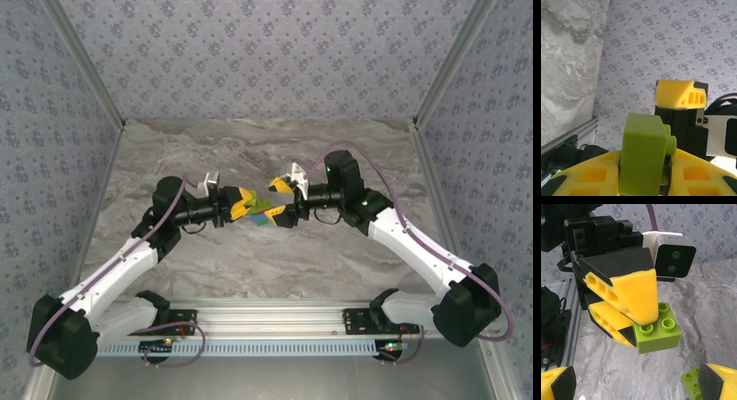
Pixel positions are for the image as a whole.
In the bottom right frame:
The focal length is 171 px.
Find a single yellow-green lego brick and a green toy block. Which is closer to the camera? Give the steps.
Single yellow-green lego brick: at (658, 330), depth: about 12.4 cm
Green toy block: at (693, 392), depth: about 22.4 cm
Comparison: 12.4 < 22.4
Answer: single yellow-green lego brick
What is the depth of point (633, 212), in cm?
58.8
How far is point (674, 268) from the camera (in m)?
0.194
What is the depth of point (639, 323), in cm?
11.9
